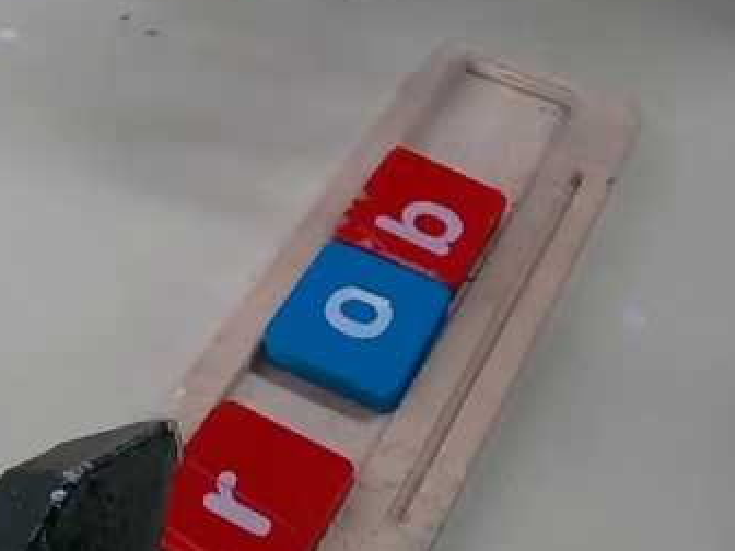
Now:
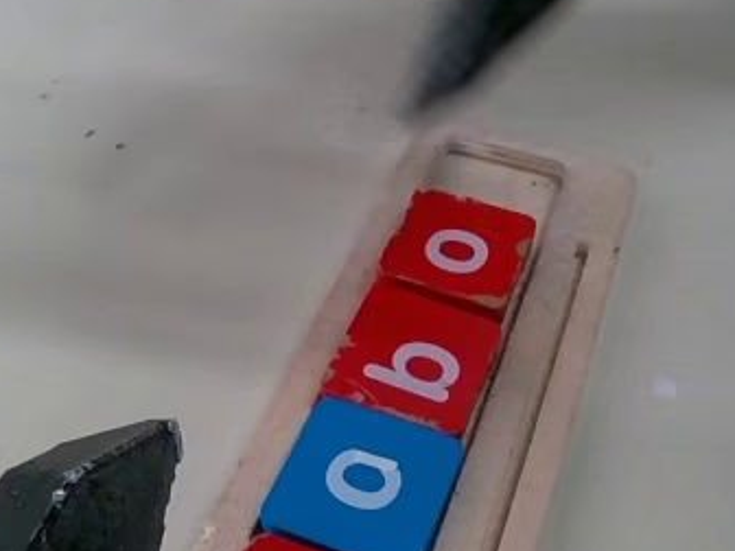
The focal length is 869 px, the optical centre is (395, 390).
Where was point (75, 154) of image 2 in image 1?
[105, 33]
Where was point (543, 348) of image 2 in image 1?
[521, 265]
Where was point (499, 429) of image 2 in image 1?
[465, 334]
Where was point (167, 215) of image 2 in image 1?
[185, 101]
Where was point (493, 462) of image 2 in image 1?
[453, 363]
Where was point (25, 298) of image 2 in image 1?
[41, 164]
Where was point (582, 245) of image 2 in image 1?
[578, 173]
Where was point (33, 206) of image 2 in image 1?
[60, 79]
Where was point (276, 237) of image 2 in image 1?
[286, 133]
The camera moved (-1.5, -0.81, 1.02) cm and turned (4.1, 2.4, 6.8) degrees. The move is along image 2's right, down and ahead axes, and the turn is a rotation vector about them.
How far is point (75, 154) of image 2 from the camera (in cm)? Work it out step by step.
Same point in image 1: (105, 33)
Lens distortion: small
Without the rotation = (105, 33) rotated by (-4.1, -2.4, -6.8) degrees = (35, 137)
Parallax in x = 35 - 75 = -40 px
Pixels from centre = 35 - 395 = -360 px
Depth = (focal length · move right - pixels from centre · move ahead) / parallax = (869 · (-1.5) - (-360) · 1.02) / (-40) = (-1303.5 - (-367.2)) / (-40) = -936.3 / (-40) = 23.4 cm
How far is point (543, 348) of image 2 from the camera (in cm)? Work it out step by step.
Same point in image 1: (521, 265)
Lens distortion: small
Without the rotation = (521, 265) rotated by (-4.1, -2.4, -6.8) degrees = (471, 317)
Parallax in x = 471 - 543 = -72 px
Pixels from centre = 471 - 395 = 76 px
Depth = (focal length · move right - pixels from centre · move ahead) / parallax = (869 · (-1.5) - 76 · 1.02) / (-72) = (-1303.5 - 77.52) / (-72) = -1381.02 / (-72) = 19.2 cm
